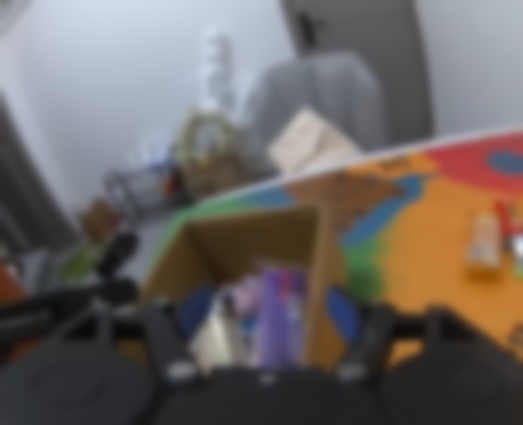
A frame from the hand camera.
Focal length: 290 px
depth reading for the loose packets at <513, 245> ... 21.9 cm.
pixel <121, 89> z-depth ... 175.1 cm.
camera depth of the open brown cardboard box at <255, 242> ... 28.9 cm.
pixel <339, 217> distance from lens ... 38.8 cm.
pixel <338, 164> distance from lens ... 51.9 cm.
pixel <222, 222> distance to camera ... 28.7 cm.
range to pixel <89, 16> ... 142.0 cm.
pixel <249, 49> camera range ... 160.3 cm.
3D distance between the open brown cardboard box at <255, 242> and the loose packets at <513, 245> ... 28.5 cm.
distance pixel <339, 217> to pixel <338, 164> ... 16.7 cm.
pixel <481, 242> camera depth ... 23.5 cm.
